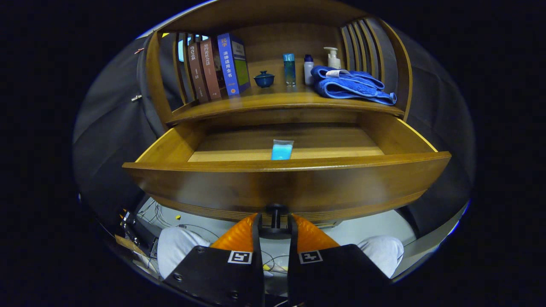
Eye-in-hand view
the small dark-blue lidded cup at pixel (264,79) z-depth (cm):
36.8
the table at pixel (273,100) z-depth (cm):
24.5
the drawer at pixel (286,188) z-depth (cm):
12.0
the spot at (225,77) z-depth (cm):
32.8
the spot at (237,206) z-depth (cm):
14.6
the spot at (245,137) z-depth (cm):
36.8
